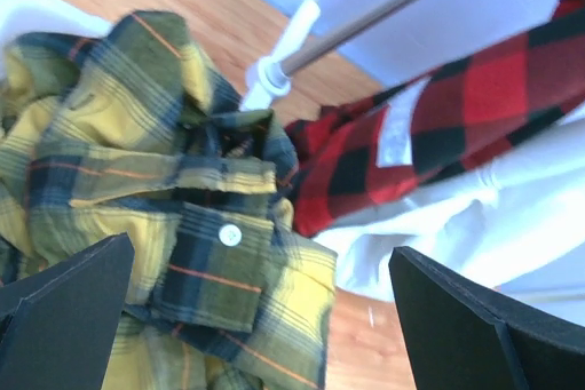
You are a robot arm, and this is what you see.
Suppose the lens faces north horizontally: is the white tag @ column 395, row 138 more to the west or east of the image centre?

East

If the white tag @ column 395, row 138 slid straight away from the gripper, which way would it move across this image, right or left?

Right

Suppose the plaid shirt @ column 112, row 134 moved straight down the image without any sideways drift. Would it end up in the right half of the frame?

No

If you were aiming the camera, would you swing it left or right to put the plaid shirt @ column 112, row 134 dead centre?

Left

